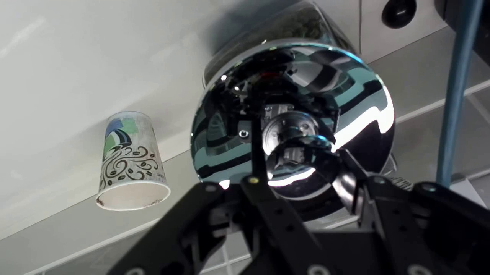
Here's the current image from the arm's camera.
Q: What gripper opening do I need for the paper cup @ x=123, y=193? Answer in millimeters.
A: That'd be about 71 millimeters.
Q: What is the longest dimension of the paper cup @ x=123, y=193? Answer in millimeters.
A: Probably 131 millimeters.
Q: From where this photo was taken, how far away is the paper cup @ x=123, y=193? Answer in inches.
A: I'd say 14.4 inches.
